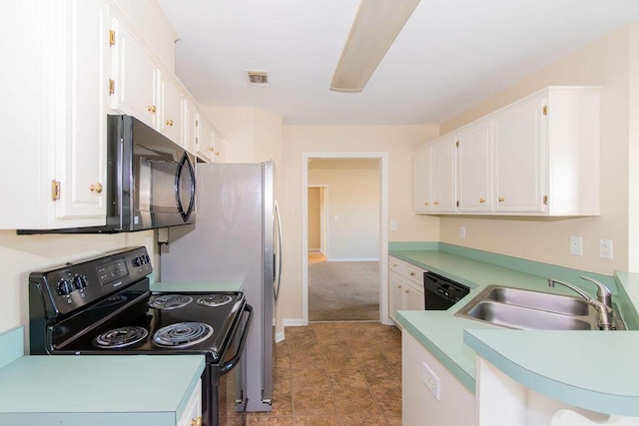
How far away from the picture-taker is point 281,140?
363cm

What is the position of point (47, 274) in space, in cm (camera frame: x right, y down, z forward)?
(-93, 21, 109)

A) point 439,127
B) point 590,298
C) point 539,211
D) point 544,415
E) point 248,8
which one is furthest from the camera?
point 439,127

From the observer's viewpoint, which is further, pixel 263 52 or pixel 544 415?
pixel 263 52

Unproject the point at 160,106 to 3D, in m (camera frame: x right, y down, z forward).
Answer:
(-0.76, -0.51, 1.53)

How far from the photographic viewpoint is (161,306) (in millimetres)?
1659

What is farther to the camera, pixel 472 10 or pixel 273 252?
pixel 273 252

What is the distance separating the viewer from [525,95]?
2.54 metres

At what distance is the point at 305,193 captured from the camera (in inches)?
151

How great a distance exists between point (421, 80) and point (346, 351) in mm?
2549

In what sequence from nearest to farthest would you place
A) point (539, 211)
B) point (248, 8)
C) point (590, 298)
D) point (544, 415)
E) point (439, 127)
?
point (544, 415) → point (590, 298) → point (248, 8) → point (539, 211) → point (439, 127)

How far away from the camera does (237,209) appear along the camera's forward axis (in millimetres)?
2150

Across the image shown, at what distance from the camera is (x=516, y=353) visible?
2.24 ft

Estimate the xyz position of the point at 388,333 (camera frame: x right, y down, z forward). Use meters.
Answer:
(0.77, 1.35, 3.57)

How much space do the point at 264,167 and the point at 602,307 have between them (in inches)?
73.6

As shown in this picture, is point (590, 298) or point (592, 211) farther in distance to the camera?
point (592, 211)

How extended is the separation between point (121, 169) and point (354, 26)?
1.27 m

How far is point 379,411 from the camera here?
7.18ft

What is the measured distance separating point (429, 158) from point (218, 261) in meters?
2.47

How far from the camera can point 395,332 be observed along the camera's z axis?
360 cm

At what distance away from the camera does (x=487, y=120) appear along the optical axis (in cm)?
249

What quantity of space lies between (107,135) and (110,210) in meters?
0.25

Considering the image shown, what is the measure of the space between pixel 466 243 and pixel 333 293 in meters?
2.60
